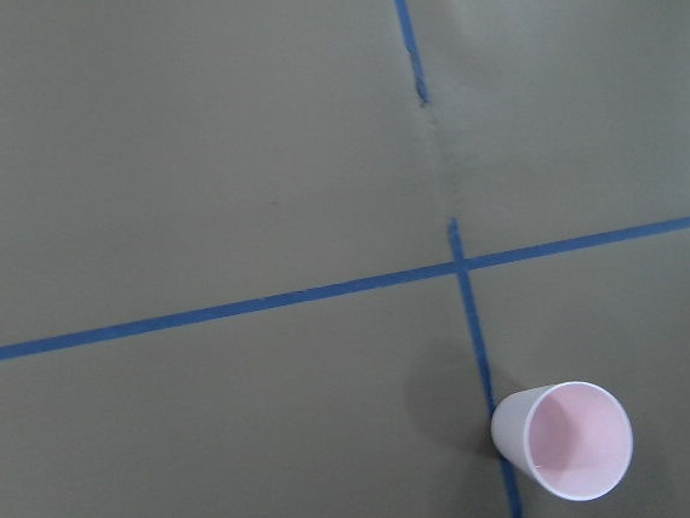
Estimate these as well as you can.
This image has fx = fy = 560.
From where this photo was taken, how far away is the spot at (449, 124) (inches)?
Approx. 19.7in
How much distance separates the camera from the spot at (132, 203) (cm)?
Approx. 45.0cm
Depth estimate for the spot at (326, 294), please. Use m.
Approx. 0.455m
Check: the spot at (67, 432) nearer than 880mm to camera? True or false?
True
